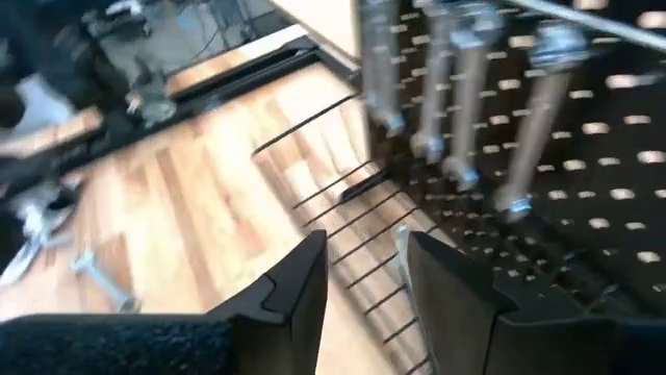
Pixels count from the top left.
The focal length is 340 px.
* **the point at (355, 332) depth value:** 0.33 metres
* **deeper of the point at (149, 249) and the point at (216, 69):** the point at (216, 69)
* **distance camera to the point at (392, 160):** 0.39 metres
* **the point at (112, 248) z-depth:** 0.44 metres
